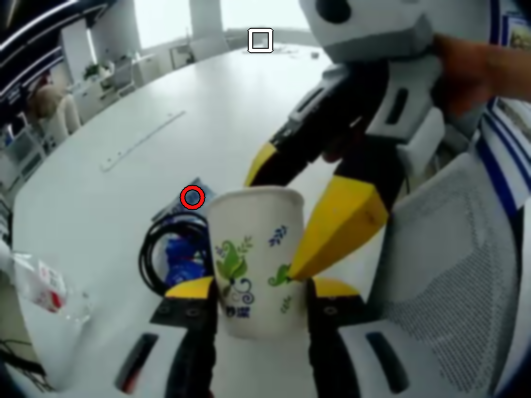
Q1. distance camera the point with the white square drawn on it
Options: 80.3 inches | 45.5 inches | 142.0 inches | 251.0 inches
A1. 80.3 inches

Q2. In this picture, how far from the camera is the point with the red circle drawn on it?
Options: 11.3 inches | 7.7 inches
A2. 11.3 inches

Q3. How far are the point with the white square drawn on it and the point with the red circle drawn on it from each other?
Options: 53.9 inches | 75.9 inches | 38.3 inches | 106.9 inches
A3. 106.9 inches

